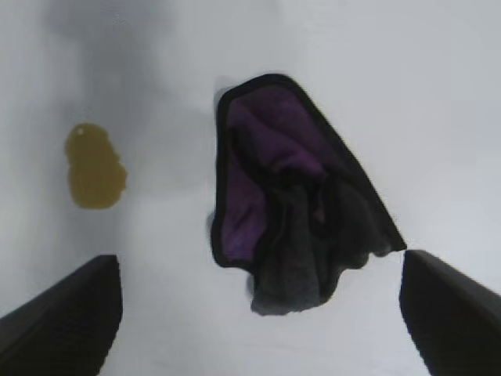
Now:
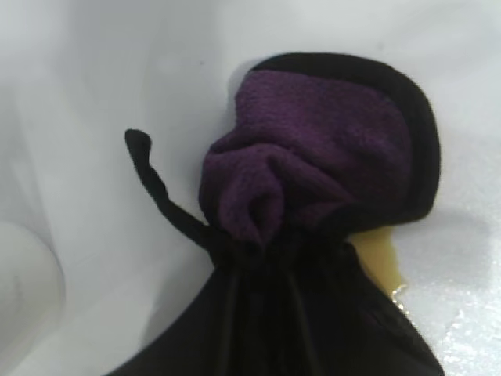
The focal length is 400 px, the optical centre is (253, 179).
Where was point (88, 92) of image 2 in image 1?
out of view
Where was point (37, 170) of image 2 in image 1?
out of view
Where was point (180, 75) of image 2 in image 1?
out of view
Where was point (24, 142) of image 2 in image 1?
out of view
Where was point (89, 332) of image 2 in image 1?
out of view
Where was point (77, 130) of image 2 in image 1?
out of view
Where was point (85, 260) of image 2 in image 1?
out of view
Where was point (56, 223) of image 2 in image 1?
out of view
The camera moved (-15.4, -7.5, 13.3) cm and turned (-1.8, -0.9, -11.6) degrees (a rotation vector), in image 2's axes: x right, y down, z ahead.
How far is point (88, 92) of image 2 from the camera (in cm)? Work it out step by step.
In image 1: out of view, so can't triangulate
Depth by eye ≈ 15.4 cm
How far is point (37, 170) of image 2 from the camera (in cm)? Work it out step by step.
In image 1: out of view, so can't triangulate
Depth by eye ≈ 15.8 cm
